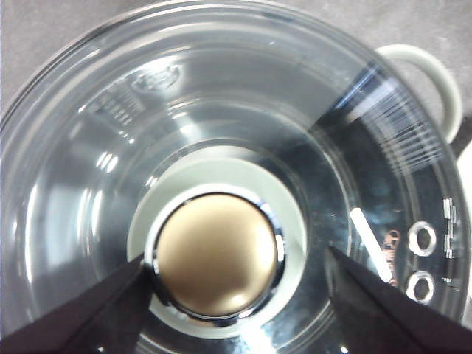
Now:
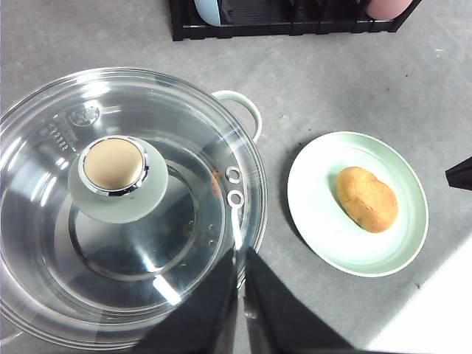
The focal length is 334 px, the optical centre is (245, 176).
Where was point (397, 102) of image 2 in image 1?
out of view
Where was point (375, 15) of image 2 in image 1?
out of view
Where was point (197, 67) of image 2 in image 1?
out of view
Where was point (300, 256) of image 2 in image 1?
hidden
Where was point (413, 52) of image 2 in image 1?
out of view
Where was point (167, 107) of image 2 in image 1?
[293, 73]
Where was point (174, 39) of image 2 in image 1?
out of view
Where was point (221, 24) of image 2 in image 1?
out of view
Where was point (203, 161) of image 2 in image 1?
[328, 156]
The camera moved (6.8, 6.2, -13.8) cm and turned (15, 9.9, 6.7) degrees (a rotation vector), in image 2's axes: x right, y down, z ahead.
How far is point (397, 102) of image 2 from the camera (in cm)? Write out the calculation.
Same point in image 1: out of view, so can't triangulate
Estimated depth ≈ 55.9 cm
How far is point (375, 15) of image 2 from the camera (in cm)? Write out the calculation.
Same point in image 1: out of view, so can't triangulate
Estimated depth ≈ 56.4 cm
